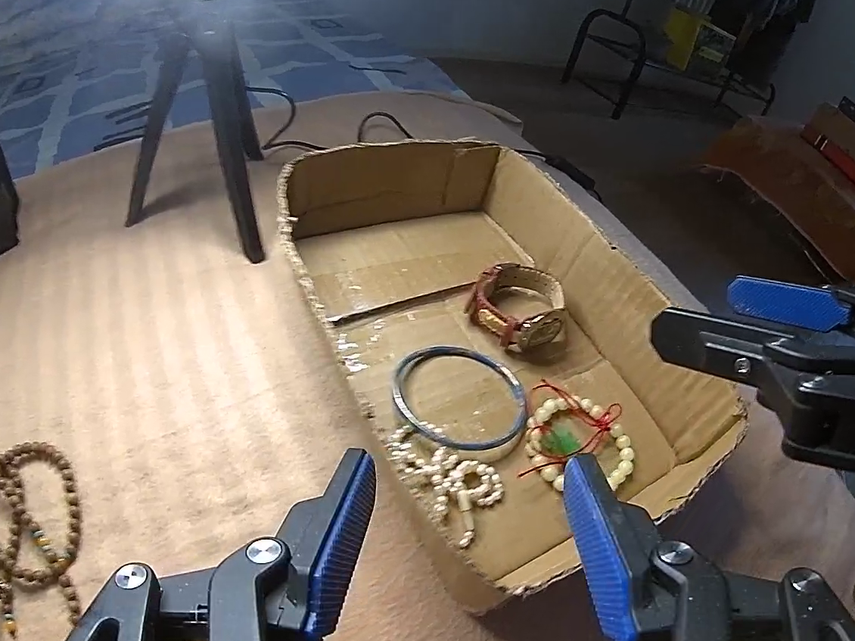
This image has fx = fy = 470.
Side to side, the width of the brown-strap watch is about 5.6 cm.
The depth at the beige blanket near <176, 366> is 21.9 cm.
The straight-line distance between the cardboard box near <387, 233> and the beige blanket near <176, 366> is 16.5 cm.
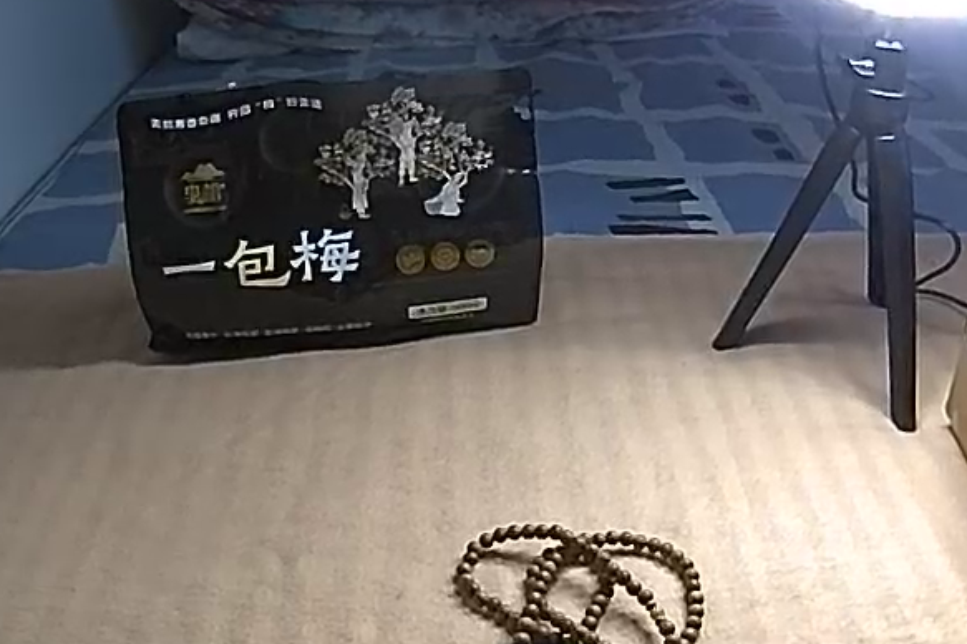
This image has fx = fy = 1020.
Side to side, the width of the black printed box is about 15.0 cm.
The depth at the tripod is 48.3 cm.
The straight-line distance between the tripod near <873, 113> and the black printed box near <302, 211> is 31.4 cm.
